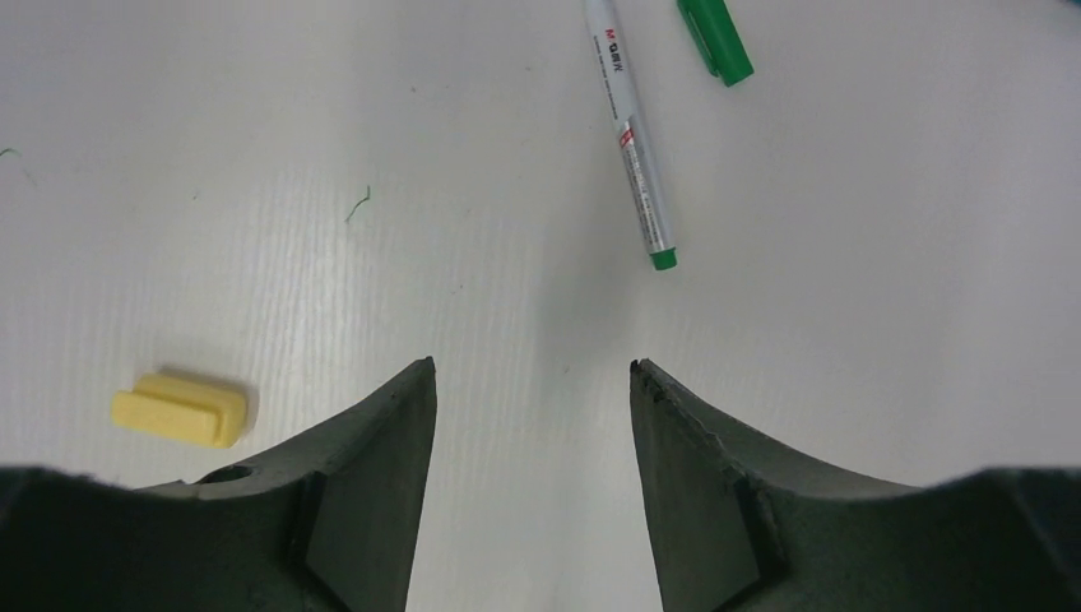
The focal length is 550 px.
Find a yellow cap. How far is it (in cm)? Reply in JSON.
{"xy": [180, 407], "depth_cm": 21.1}
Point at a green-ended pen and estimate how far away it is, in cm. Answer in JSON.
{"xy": [631, 140], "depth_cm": 21.0}
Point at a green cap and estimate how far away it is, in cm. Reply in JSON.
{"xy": [714, 37], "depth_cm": 20.1}
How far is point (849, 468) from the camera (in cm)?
24.0
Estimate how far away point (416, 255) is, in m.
0.219
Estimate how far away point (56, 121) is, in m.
0.207
